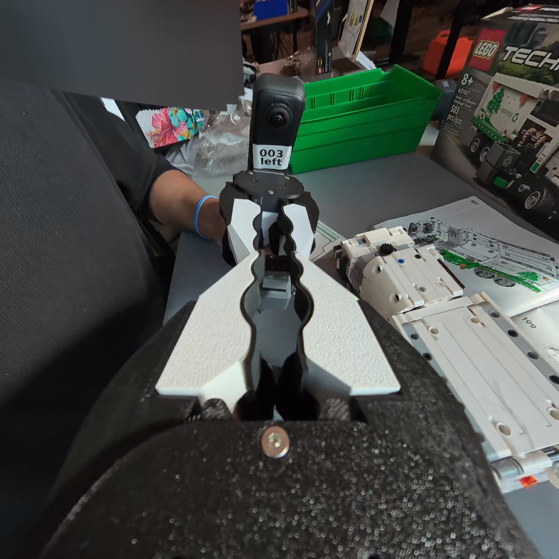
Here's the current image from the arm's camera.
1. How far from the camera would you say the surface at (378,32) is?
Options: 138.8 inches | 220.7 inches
138.8 inches
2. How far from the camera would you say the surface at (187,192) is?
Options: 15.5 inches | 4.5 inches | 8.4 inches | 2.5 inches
15.5 inches
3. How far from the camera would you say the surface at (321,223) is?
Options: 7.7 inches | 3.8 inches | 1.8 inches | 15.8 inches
15.8 inches
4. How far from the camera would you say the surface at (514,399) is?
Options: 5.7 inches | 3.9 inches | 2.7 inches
5.7 inches
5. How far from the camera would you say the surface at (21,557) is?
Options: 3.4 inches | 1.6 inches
1.6 inches
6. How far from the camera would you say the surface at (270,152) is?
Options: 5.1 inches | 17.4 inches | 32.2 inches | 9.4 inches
9.4 inches
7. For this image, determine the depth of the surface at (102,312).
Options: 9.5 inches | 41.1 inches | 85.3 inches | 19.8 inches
9.5 inches
